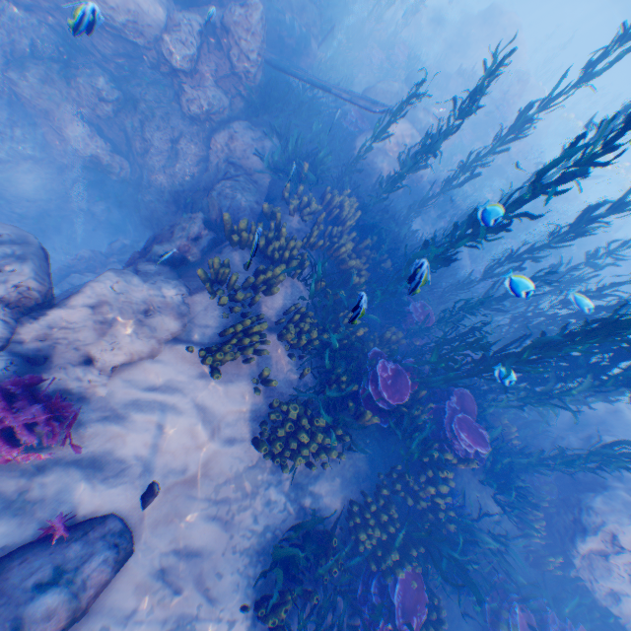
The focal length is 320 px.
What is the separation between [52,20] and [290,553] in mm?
15706

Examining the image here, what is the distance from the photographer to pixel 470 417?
8.05 m

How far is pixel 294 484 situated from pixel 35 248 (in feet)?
21.9

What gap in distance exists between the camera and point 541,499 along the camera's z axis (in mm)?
8852

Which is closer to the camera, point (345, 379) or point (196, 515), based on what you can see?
point (196, 515)

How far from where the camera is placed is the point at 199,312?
6.38 m

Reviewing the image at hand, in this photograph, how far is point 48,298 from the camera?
18.4 ft

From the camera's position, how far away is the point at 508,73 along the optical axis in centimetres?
2052

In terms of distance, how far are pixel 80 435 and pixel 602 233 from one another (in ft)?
109

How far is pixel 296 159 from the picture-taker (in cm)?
990

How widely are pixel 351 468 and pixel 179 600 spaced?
3.70 meters

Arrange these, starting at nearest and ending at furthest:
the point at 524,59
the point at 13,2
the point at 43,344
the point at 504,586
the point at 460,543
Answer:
the point at 43,344 < the point at 460,543 < the point at 504,586 < the point at 13,2 < the point at 524,59

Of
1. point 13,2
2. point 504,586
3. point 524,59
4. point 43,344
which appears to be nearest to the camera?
point 43,344

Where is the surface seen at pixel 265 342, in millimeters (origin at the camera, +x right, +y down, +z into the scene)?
(-1009, 550, 6395)

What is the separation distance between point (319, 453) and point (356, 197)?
314 inches

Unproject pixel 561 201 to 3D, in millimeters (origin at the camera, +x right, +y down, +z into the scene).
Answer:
(20430, -9458, 26203)

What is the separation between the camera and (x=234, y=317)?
262 inches

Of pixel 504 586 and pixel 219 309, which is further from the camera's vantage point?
pixel 504 586

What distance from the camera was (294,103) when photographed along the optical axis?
11328mm

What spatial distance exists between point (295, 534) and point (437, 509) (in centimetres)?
333

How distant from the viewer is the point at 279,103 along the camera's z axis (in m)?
11.0

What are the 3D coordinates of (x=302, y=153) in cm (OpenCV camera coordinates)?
(-43, -528, 1027)

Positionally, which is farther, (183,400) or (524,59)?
(524,59)
